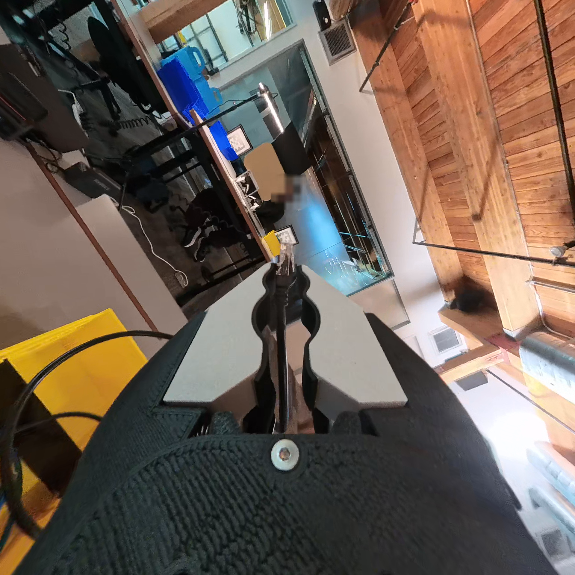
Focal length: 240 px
<question>Guess how far the point at (468, 33) is from the lens. Roughly is fine.</question>
<answer>2.2 metres.</answer>
<question>Given the point at (328, 200) and the point at (134, 121), return the one farther from the camera.</question>
<answer>The point at (328, 200).</answer>
<question>the camera and the point at (415, 260) more than 3 metres apart?</question>
<answer>Yep.</answer>
<question>Find the depth of the point at (436, 223). Roughly is fine.</question>
<answer>3.9 metres.</answer>
